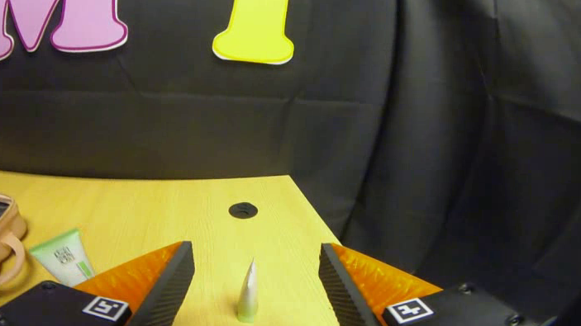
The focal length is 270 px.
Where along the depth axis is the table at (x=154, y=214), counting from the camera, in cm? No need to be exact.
44 cm
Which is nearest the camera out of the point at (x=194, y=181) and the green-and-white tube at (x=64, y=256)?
the green-and-white tube at (x=64, y=256)
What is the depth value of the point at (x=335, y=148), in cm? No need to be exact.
66 cm
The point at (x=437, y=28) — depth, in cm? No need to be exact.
50 cm
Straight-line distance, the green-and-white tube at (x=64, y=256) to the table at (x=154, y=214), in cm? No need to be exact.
28 cm
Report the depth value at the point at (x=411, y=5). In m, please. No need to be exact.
0.51 m
